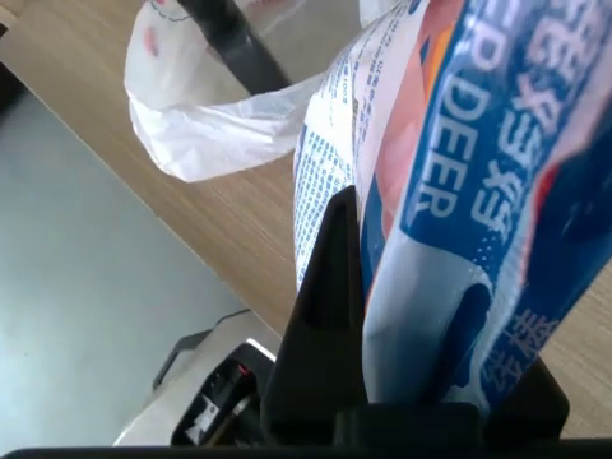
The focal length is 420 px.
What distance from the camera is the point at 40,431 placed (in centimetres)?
139.2

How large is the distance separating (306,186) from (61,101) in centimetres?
49.7

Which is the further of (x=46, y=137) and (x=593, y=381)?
(x=46, y=137)

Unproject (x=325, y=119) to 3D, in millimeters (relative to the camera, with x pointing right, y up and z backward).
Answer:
(7, 35, -130)

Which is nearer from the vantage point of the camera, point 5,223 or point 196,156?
point 196,156

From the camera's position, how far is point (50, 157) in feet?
5.725

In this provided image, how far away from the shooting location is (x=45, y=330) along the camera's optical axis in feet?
4.907

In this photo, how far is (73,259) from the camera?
1546 mm

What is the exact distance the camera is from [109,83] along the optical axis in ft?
1.643

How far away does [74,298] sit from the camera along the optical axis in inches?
58.72

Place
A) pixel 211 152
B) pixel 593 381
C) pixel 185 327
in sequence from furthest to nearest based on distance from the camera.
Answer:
pixel 185 327, pixel 211 152, pixel 593 381

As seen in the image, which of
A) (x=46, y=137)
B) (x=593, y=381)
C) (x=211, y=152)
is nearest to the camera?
(x=593, y=381)

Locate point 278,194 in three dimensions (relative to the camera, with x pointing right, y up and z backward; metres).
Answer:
(-0.023, 0.031, -0.371)

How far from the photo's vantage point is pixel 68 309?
1489mm

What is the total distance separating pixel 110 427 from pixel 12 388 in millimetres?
420

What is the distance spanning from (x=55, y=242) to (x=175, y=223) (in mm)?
1427

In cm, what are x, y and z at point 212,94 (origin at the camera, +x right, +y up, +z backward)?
(-8.8, 12.9, -40.7)

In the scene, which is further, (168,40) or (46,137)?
(46,137)

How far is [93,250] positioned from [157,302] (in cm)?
34.8

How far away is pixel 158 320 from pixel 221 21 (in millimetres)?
1189

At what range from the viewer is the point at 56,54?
1.823 feet

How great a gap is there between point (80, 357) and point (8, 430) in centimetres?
32.4

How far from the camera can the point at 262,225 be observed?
0.368 m
